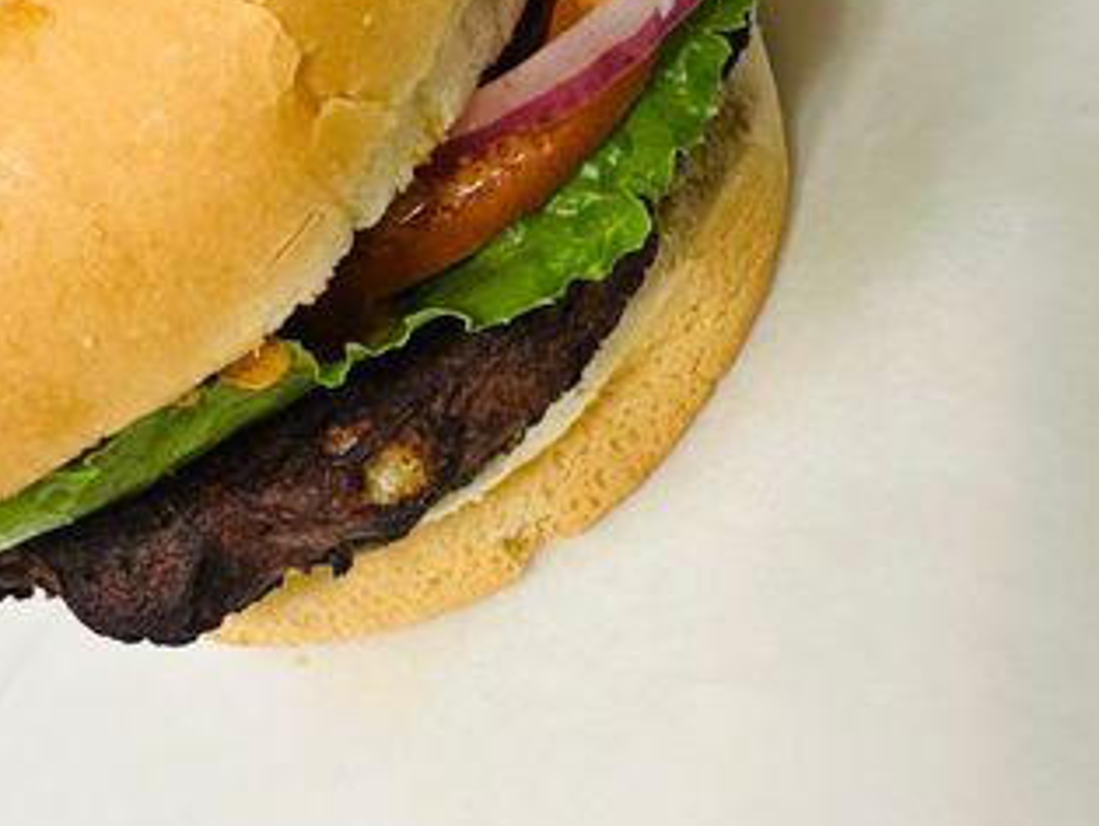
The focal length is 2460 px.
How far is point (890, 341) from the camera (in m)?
0.313
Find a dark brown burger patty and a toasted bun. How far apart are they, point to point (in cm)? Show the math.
Dark brown burger patty: at (309, 477), depth ≈ 30.3 cm
Toasted bun: at (610, 425), depth ≈ 32.1 cm
Gap across the image ≈ 3.9 cm
Depth gap = 32.1 - 30.3 = 1.8 cm
Distance = sqrt(gap across the image^2 + depth gap^2) = sqrt(3.9^2 + 1.8^2) = 4.3 cm
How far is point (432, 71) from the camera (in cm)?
27.8
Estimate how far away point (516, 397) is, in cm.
30.4
